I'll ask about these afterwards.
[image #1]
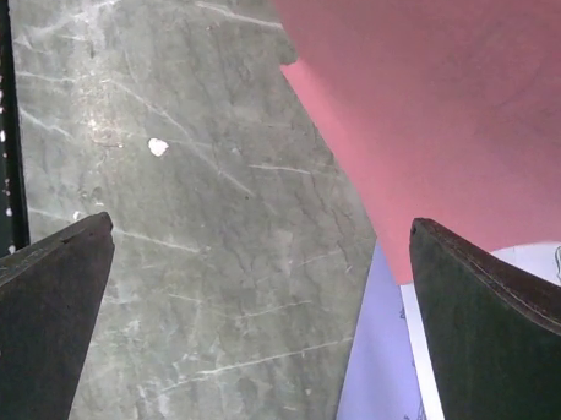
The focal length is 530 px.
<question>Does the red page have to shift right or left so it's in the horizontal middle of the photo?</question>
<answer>left</answer>
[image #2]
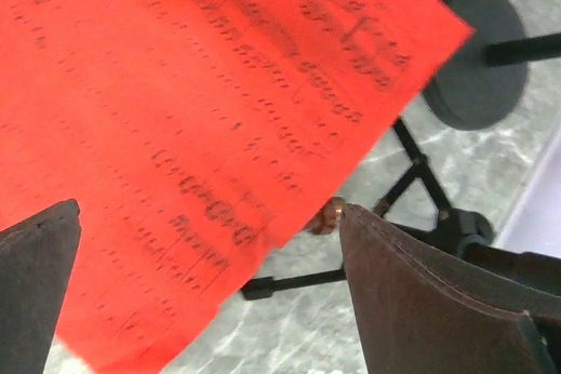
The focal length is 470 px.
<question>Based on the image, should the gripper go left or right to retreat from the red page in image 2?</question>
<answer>right</answer>
